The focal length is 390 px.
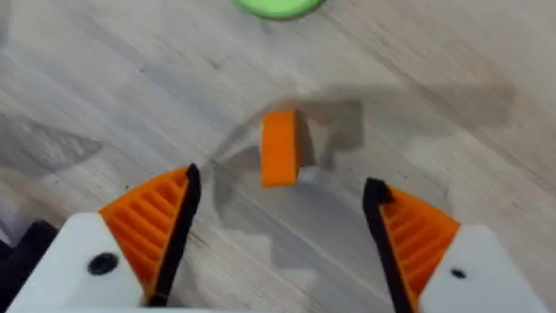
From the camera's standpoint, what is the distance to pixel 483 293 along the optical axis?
0.137 meters

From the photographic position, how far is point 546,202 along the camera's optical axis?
11.47 inches

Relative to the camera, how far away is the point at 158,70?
0.303m

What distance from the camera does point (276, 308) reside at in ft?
1.069

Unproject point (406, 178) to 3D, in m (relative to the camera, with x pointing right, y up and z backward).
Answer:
(0.098, -0.017, -0.298)

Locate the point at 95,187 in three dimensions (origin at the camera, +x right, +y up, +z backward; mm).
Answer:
(-152, -26, -323)

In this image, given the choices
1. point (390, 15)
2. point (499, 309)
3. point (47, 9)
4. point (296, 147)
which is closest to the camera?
point (499, 309)

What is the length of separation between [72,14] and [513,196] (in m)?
0.364

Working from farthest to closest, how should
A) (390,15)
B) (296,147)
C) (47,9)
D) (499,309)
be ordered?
(47,9)
(390,15)
(296,147)
(499,309)

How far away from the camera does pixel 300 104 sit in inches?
11.69

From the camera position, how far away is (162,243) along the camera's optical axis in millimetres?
166

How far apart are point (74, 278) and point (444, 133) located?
25.6 centimetres

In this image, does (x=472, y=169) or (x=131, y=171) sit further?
(x=131, y=171)

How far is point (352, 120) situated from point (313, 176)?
52 millimetres

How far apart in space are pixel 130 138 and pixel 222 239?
0.361 feet

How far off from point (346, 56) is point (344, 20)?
2.6 centimetres

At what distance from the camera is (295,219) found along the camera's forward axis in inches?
12.27

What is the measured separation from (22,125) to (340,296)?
11.69 inches

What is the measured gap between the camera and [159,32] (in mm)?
298

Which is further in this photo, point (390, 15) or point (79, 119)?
point (79, 119)

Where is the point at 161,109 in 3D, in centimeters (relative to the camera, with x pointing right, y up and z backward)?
(-9.2, 3.7, -30.7)

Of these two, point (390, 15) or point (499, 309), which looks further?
point (390, 15)

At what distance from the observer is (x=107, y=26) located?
11.87 inches
